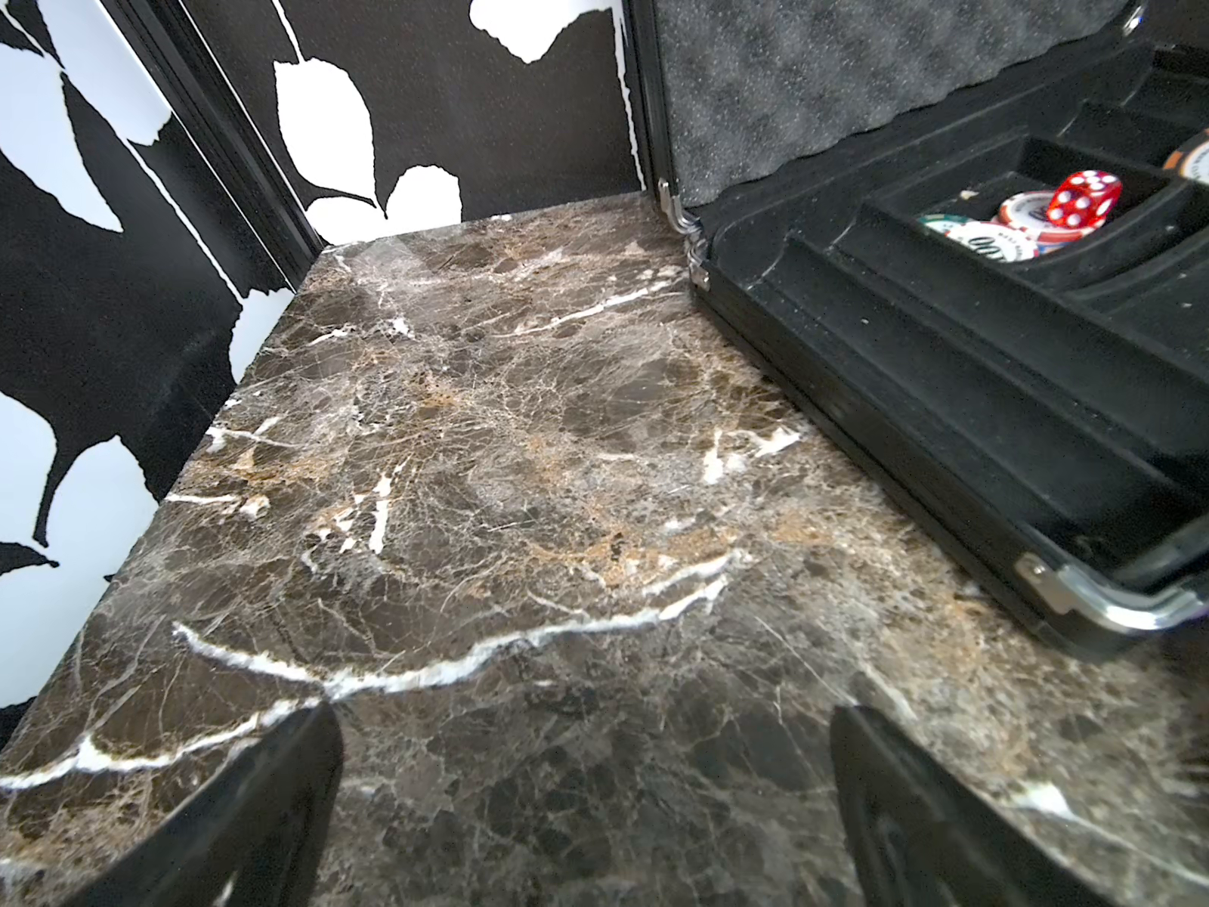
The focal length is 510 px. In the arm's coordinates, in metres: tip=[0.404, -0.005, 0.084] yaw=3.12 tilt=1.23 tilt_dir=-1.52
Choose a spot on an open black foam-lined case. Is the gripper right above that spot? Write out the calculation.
Open black foam-lined case: at (968, 408)
Where the gripper would land: (626, 803)
Error right in the image ≈ 0.133 m
Error up in the image ≈ 0.106 m
Image right, in the arm's axes = (cos(yaw), sin(yaw)) = (cos(3.12), sin(3.12)) = (-1.000, 0.022)
Image up, in the arm's axes = (-sin(yaw), cos(yaw)) = (-0.022, -1.000)
Move = error right × image right + error up × image up = 0.133 × (-1.000, 0.022) + 0.106 × (-0.022, -1.000) = (-0.135, -0.103) m
New position = tip + move = (0.404, -0.005) + (-0.135, -0.103) = (0.269, -0.108) m
Length of the move = √((-0.135)² + (-0.103)²) = 0.170 m
Lined up (within 0.02 m)? 0.170 ≥ 0.02, so no
